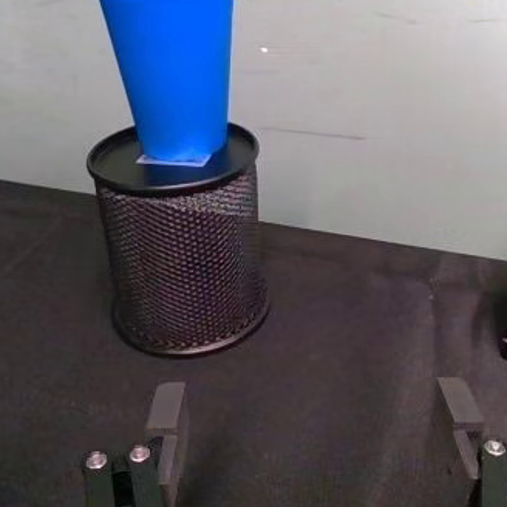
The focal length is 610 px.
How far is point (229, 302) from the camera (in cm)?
30.6
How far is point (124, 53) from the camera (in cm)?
27.2
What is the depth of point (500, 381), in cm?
28.8
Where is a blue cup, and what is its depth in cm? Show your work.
Position in the image: (169, 17)
Opposite edges: (119, 64), (229, 64)
Size in pixels = 229 - 119 = 110 px
Real size ≈ 5.0 cm
Distance from the camera = focal length × real size / size in pixels = 610 × 5.0 / 110 = 27.7 cm
